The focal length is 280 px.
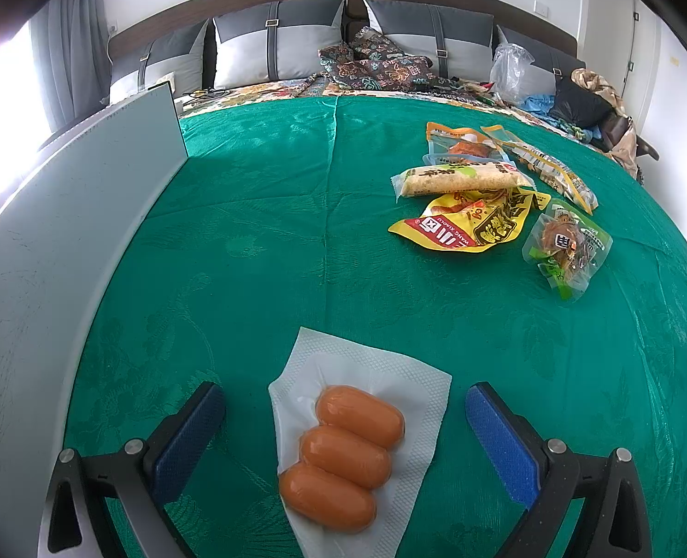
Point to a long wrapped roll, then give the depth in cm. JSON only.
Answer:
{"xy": [460, 178], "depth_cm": 17.4}

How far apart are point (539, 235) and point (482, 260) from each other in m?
0.043

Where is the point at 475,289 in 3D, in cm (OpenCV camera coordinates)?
(7.2, 0.5, 14.4)

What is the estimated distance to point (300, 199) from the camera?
19.7cm

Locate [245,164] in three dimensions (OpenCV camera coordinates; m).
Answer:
(-0.091, -0.110, 0.242)

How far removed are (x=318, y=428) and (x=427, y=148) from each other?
27.5cm

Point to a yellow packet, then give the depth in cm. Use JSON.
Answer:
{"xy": [466, 220], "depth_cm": 16.4}

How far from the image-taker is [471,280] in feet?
0.484

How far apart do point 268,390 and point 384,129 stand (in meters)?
0.301

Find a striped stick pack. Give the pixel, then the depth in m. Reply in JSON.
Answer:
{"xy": [547, 167], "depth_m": 0.227}

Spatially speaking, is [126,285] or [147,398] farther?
[126,285]

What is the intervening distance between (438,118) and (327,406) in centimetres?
40.6

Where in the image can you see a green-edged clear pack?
(568, 247)

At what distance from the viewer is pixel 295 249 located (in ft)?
0.535

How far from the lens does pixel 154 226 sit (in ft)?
0.610

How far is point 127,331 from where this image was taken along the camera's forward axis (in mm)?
125

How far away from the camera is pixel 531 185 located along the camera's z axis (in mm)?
167

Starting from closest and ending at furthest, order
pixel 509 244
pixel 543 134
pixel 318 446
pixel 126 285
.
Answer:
1. pixel 318 446
2. pixel 126 285
3. pixel 509 244
4. pixel 543 134

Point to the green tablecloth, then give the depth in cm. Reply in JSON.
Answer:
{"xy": [271, 263], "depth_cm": 15.6}

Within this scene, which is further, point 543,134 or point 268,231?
point 543,134

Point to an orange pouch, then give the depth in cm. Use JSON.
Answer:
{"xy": [462, 146], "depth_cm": 24.3}

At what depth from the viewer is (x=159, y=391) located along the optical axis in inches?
4.13

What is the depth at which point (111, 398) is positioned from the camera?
99mm
